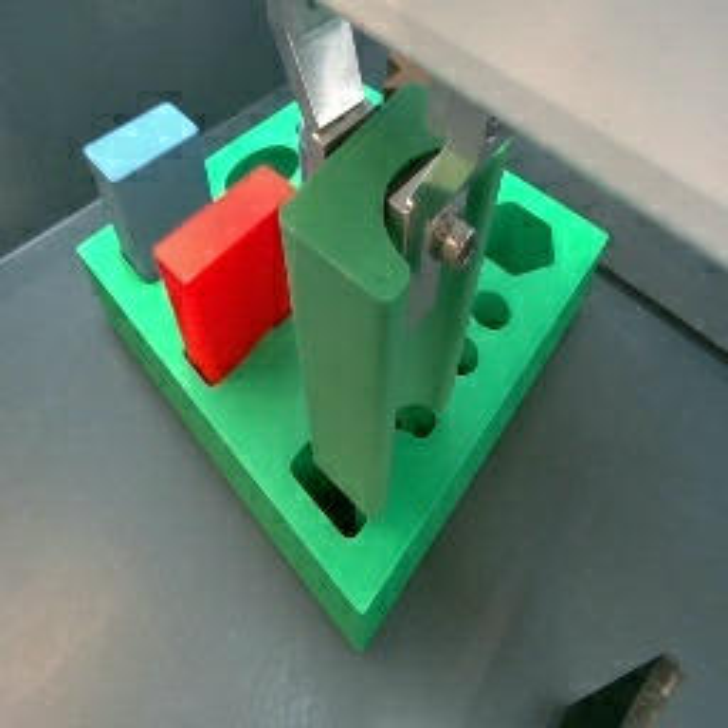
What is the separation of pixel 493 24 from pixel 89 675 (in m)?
0.242

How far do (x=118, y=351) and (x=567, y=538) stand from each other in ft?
0.924

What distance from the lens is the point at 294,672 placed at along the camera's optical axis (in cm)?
20.1

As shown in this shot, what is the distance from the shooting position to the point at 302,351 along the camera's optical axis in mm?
145

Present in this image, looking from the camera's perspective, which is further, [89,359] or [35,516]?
[89,359]

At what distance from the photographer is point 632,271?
0.310 metres

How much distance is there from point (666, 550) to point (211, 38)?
17.20 inches

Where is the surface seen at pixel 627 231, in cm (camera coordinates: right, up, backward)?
(19.3, 7.1, -31.3)

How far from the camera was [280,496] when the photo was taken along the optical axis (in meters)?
0.188

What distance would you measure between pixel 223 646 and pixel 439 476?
4.60 inches

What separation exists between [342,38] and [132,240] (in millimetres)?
154

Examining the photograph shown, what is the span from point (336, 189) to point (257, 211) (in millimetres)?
86

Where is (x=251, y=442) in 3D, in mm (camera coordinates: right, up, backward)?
(-47, -27, -200)

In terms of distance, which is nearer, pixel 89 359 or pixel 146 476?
pixel 146 476

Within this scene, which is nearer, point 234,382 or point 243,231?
point 243,231

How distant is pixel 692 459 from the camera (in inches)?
10.05

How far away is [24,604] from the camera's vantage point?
21.3cm

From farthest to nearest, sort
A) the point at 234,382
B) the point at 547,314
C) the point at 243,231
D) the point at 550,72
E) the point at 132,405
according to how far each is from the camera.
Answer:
the point at 132,405, the point at 547,314, the point at 234,382, the point at 243,231, the point at 550,72

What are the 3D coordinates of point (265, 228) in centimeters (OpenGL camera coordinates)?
(-4.0, 4.5, -19.8)

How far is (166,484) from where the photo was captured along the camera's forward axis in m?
0.243

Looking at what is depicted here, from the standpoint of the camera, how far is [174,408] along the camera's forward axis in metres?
0.252

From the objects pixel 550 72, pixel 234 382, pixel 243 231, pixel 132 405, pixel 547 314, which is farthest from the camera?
pixel 132 405

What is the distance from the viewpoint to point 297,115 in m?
0.332
